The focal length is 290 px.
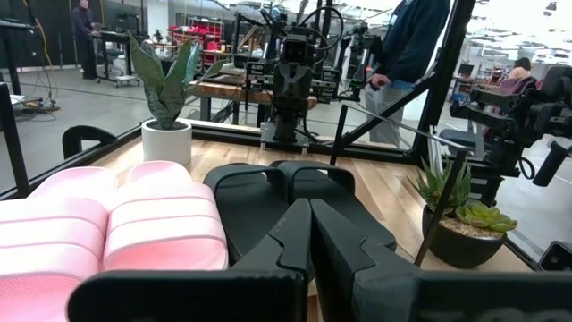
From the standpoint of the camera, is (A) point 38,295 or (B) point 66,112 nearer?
(A) point 38,295

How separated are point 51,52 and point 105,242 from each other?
5.361m

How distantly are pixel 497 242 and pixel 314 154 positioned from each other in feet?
1.517

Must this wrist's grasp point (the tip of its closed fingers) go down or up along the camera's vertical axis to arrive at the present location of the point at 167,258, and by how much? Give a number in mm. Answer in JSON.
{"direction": "down", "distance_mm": 55}

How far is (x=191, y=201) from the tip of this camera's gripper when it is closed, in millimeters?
190

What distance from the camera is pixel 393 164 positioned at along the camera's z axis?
2.540 ft

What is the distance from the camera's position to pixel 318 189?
1.266ft

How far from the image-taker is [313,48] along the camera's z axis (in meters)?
0.601

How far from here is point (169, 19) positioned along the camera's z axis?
4.454m

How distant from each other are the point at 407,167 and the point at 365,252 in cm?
75.8

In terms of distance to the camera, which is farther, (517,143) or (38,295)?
(517,143)

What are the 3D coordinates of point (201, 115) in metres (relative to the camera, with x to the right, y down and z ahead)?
(-0.583, -0.322, 1.950)

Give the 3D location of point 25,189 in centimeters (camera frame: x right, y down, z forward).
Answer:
(-29.4, 2.9, 32.1)

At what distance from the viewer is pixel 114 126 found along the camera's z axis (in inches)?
130.72

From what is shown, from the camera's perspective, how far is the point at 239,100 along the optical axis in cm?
179.1

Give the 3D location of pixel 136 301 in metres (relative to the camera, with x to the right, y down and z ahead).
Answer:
(-0.019, 0.017, 0.035)

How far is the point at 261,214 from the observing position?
1.046 feet

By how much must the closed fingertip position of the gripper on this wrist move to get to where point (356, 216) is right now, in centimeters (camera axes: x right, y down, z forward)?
(7.2, 4.5, 23.7)

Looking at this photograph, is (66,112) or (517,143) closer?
(517,143)

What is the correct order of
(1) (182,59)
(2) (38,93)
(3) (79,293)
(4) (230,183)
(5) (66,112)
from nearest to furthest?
(3) (79,293) → (4) (230,183) → (1) (182,59) → (5) (66,112) → (2) (38,93)

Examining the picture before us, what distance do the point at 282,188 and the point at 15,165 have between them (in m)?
0.295

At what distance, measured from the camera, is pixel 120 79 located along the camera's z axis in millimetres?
5137

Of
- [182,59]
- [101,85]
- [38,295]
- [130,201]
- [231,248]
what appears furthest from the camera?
[101,85]

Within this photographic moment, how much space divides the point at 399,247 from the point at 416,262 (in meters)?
0.102

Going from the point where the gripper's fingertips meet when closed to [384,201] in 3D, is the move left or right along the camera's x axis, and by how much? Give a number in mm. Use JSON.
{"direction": "right", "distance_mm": 176}

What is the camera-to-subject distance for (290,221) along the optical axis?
0.084 meters
